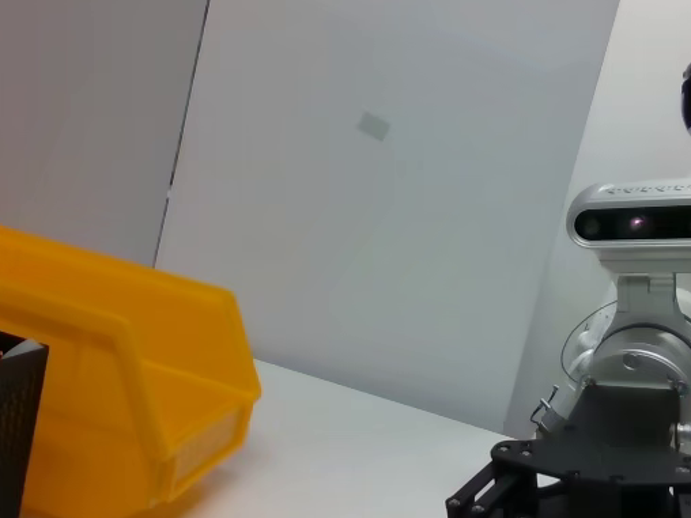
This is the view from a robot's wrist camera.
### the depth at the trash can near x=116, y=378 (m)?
0.423 meters

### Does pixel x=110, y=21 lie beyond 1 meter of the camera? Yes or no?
No

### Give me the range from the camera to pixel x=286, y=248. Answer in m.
0.881 meters

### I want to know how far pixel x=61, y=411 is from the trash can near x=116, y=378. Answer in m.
0.038 meters

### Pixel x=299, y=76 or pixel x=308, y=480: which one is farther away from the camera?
Pixel x=299, y=76

